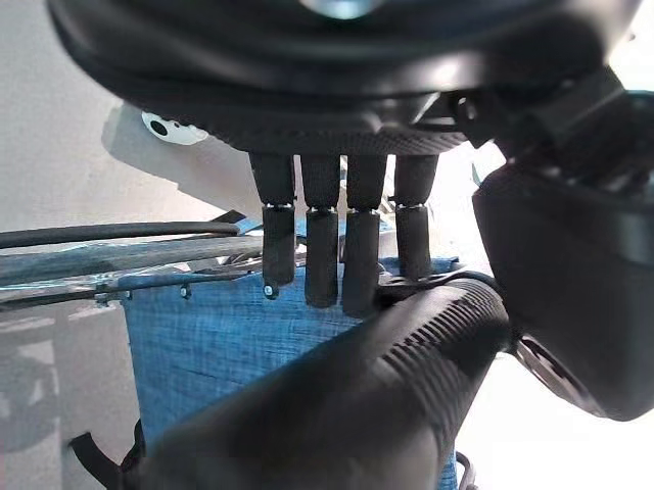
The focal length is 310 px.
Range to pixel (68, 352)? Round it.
61 cm from the camera.
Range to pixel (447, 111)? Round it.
6 cm from the camera.
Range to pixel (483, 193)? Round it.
7 cm from the camera.
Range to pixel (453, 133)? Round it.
7 cm from the camera.
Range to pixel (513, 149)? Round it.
6 cm from the camera.
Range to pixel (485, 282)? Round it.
10 cm from the camera.
